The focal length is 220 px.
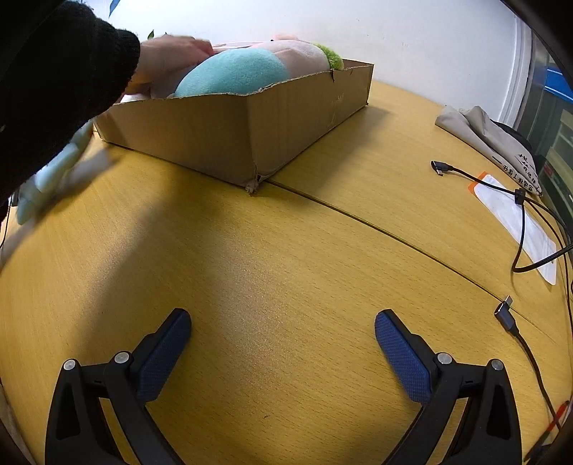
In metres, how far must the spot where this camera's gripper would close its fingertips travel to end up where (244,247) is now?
0.048

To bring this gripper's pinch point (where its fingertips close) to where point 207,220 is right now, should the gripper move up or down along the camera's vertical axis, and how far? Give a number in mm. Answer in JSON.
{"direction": "up", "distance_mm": 57}

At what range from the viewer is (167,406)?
82 millimetres

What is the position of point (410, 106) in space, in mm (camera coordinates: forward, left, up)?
(398, -314, 352)

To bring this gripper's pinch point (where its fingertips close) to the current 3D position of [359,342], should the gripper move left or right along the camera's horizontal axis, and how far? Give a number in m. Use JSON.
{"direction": "right", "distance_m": 0.040}

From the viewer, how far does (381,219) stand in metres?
0.160

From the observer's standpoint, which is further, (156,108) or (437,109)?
(437,109)

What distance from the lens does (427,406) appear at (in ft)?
0.144

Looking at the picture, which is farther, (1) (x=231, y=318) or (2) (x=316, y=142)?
(2) (x=316, y=142)

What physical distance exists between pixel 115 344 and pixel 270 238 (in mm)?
129

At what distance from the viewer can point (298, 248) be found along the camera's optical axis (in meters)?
0.144

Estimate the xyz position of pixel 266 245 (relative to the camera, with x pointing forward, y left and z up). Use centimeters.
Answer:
(14.6, 1.2, 0.1)

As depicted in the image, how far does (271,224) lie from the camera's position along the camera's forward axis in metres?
0.156

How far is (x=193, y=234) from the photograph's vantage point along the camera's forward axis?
15.1 centimetres

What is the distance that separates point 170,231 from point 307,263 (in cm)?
10.5

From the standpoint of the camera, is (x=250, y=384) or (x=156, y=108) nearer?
(x=250, y=384)

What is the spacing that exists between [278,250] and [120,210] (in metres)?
0.162

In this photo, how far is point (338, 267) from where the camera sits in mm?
136

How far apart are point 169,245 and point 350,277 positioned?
4.97 inches

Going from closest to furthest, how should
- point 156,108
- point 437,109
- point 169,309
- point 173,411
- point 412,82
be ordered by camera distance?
point 173,411
point 169,309
point 156,108
point 437,109
point 412,82

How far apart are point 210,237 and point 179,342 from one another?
3.04 inches

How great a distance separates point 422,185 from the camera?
0.191m

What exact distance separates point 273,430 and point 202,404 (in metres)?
0.038

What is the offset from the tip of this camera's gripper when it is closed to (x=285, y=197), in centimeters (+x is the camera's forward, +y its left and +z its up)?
(4.4, 0.0, 7.6)

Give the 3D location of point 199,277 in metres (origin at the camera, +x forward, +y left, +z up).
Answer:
(0.130, 0.053, -0.019)

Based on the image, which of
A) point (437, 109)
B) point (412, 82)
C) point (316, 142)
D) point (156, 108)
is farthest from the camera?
point (412, 82)

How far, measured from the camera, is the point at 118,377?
0.166 feet
